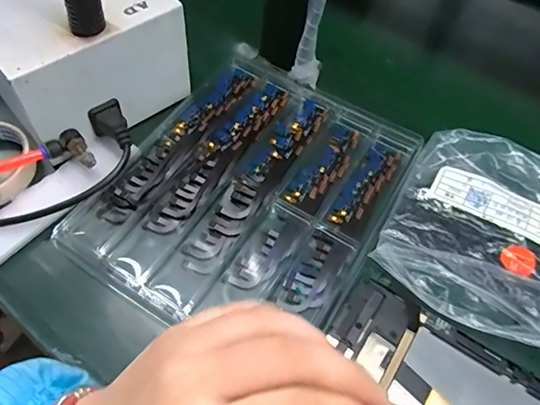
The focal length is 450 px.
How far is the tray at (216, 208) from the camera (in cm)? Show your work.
Edges: (79, 205), (319, 324)
Real size ≈ 23.7 cm
Size in the image = √((319 − 79)² + (324 − 205)²) = 268 px
Depth = focal length × real size ÷ size in the image = 450 × 23.7 ÷ 268 = 39.8 cm
